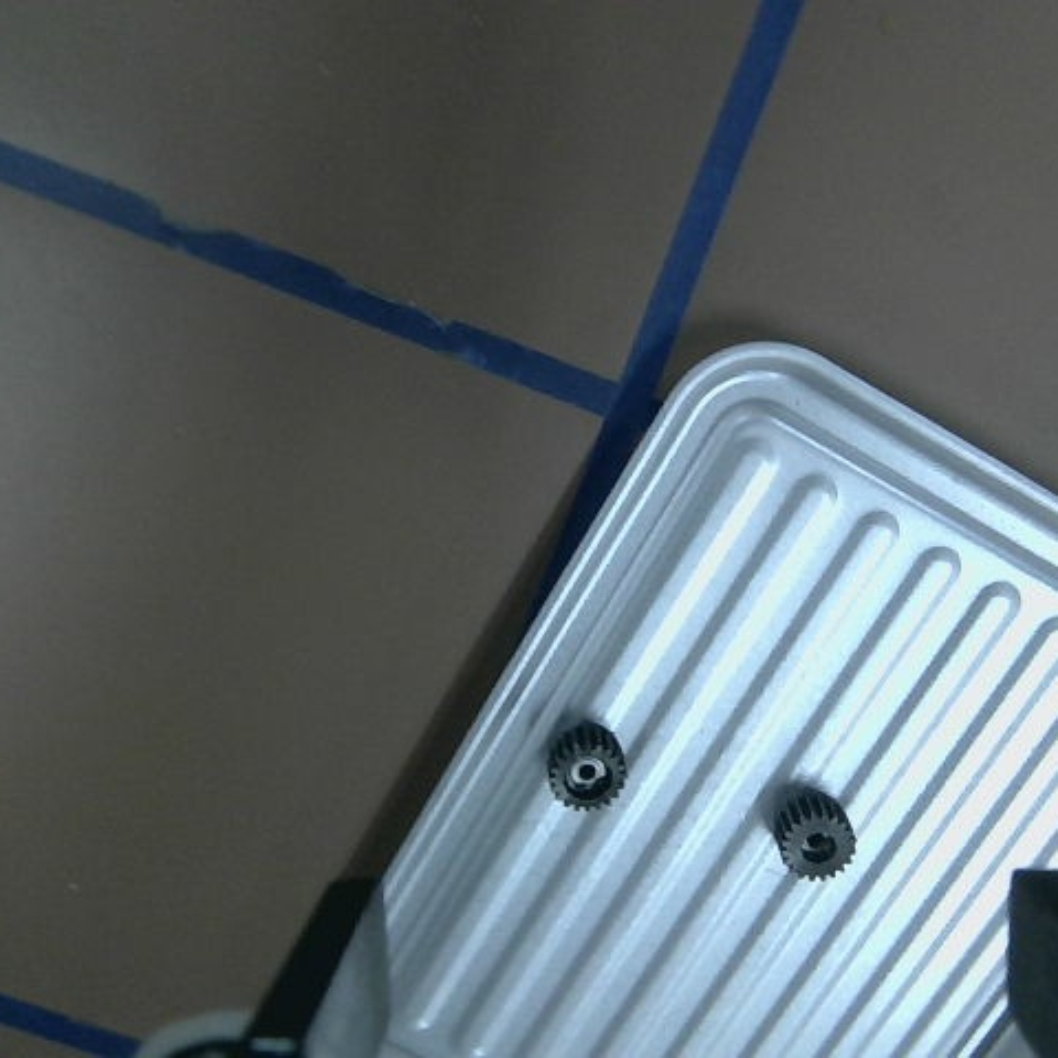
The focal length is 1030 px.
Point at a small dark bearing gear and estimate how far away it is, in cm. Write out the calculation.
Location: (583, 759)
Opposite edges: (586, 721), (586, 807)
Span in pixels = 807 - 721 = 86 px
Physical span ~ 2.4 cm
Distance = focal length * physical span / span in pixels = 1030 * 2.4 / 86 = 28.7 cm
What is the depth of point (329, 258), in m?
0.252
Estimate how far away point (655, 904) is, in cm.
29.2
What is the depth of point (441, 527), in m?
0.268
